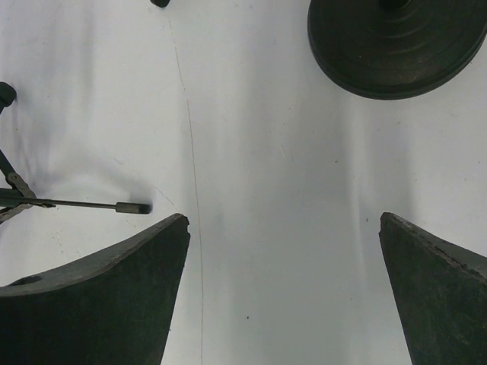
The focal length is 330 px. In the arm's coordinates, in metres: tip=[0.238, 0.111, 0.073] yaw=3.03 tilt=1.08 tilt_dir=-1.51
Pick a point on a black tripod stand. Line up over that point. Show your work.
Black tripod stand: pixel (17, 199)
Spot straight below the gripper: (314, 226)
Gap right in the image ≈ -0.217 m
Gap up in the image ≈ 0.021 m
Image right, in the arm's axes = (cos(yaw), sin(yaw)) = (cos(3.03), sin(3.03)) = (-0.994, 0.111)
Image up, in the arm's axes = (-sin(yaw), cos(yaw)) = (-0.111, -0.994)
Move = gap right * image right + gap up * image up = -0.217 * (-0.994, 0.111) + 0.021 * (-0.111, -0.994) = (0.213, -0.045) m
Goal = tip + move = (0.238, 0.111) + (0.213, -0.045) = (0.451, 0.066) m
Distance to move = sqrt(0.213^2 + (-0.045)^2) = 0.218 m
Lined up before the move (within 0.02 m)? 0.218 >= 0.02, so no
